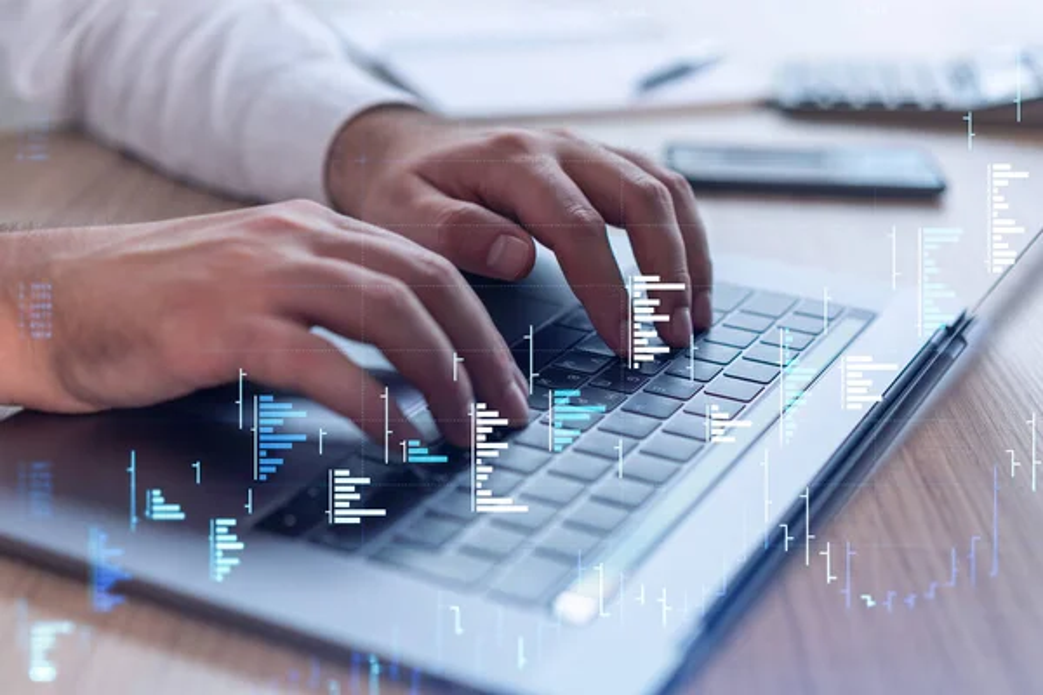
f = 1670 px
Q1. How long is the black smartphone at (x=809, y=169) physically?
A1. Estimated 156 mm.

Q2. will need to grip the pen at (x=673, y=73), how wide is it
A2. Best guess: 11 mm.

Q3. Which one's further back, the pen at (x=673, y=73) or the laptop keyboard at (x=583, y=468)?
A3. Looks like the pen.

